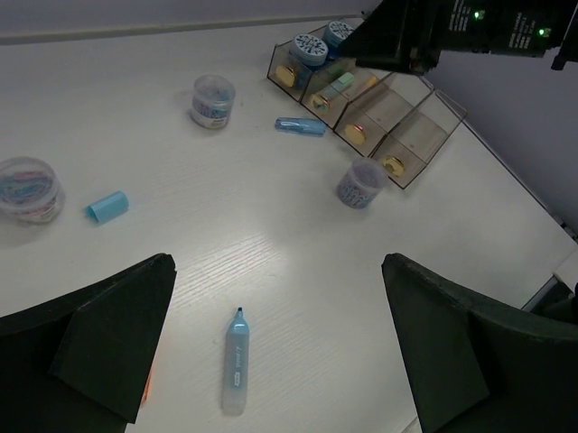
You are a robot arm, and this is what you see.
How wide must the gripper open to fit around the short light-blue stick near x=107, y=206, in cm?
2.6 cm
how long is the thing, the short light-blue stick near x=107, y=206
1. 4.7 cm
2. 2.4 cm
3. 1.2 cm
1
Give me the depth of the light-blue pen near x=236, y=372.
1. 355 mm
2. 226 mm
1
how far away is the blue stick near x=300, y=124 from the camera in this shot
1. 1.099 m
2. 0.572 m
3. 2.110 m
2
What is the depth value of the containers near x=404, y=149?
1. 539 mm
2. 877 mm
1
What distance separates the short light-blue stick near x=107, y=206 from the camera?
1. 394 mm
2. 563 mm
1
